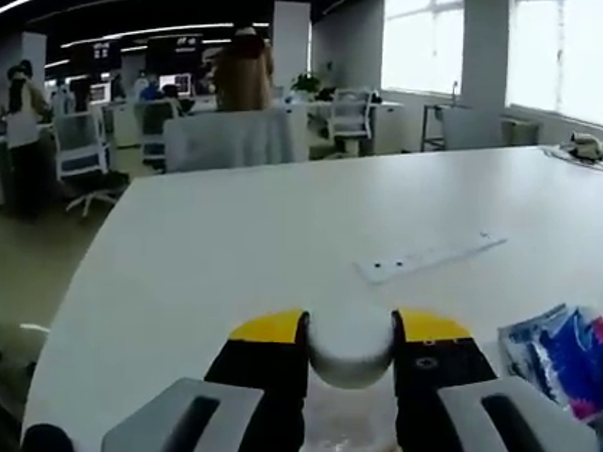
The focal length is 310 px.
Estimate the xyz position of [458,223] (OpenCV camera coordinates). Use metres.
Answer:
(0.302, 0.002, 0.539)

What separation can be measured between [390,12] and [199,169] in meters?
4.287

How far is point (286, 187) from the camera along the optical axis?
0.746m

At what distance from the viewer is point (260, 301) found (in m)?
0.377

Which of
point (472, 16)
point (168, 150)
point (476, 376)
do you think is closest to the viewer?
point (476, 376)

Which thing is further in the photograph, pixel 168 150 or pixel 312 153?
pixel 312 153

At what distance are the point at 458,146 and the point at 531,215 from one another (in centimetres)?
93.0

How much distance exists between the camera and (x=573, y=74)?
147.8 cm

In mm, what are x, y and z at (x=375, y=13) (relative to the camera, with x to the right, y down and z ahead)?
(1090, -3348, 3884)

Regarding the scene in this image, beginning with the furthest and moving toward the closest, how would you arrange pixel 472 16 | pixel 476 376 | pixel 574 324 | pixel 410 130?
pixel 410 130
pixel 472 16
pixel 574 324
pixel 476 376

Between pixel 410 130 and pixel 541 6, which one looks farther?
pixel 410 130

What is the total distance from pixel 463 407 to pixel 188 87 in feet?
11.029

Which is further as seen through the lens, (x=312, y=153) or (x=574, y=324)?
(x=312, y=153)

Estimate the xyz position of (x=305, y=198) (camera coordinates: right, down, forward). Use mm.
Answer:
(8, -61, 676)

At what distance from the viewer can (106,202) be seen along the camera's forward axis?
257.8 cm

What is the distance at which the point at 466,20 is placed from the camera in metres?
2.348

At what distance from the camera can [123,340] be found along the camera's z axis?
29.8 cm

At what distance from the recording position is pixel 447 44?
9.085 ft

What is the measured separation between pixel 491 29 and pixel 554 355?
3.193 metres

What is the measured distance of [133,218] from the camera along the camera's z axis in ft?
1.902

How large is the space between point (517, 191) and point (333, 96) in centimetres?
275.2

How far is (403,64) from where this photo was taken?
11.811ft

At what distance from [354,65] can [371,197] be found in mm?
4970
